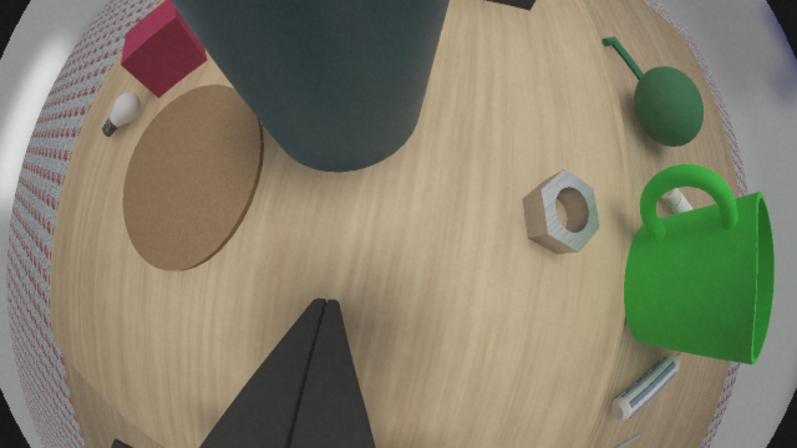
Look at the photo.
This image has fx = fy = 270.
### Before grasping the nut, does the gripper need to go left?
No

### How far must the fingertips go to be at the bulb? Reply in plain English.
About 7.0 inches.

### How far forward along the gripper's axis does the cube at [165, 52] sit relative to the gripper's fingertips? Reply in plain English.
2.4 inches along the approach axis.

